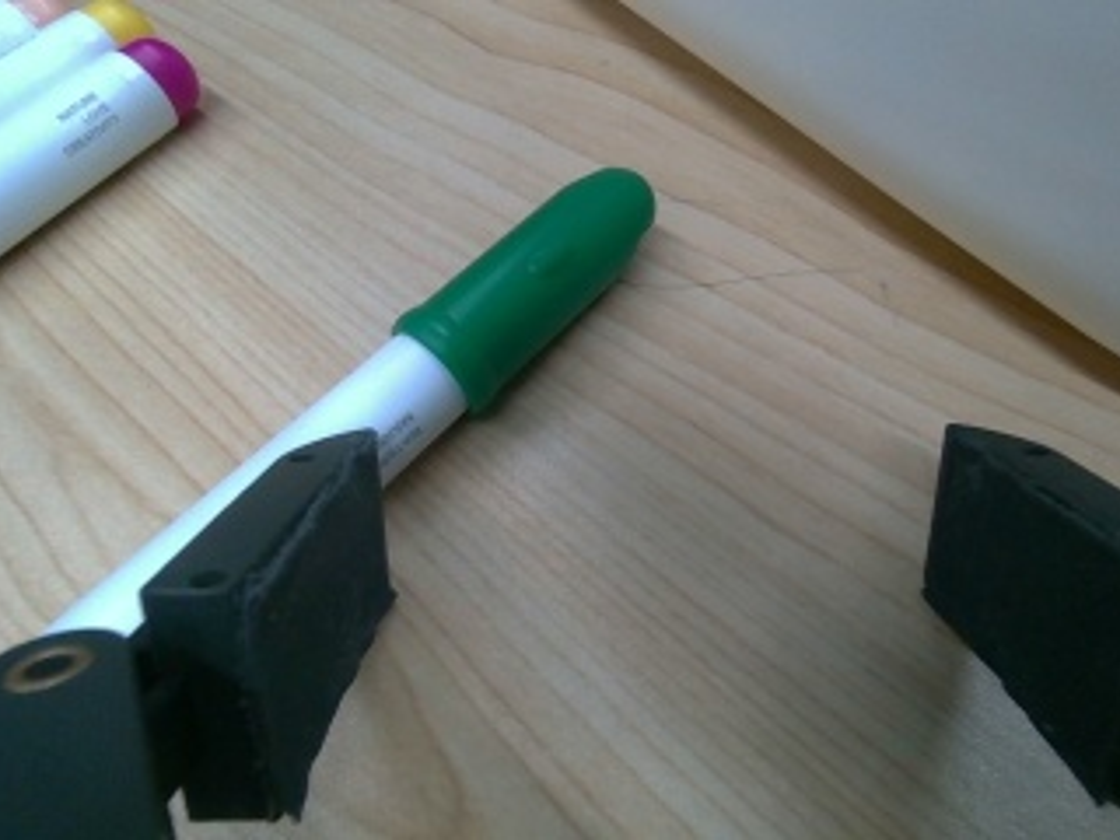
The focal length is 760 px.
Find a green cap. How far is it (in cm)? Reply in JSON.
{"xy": [526, 288], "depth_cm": 11.2}
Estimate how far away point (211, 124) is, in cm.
14.7
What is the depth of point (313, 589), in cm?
6.9
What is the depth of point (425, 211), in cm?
13.6
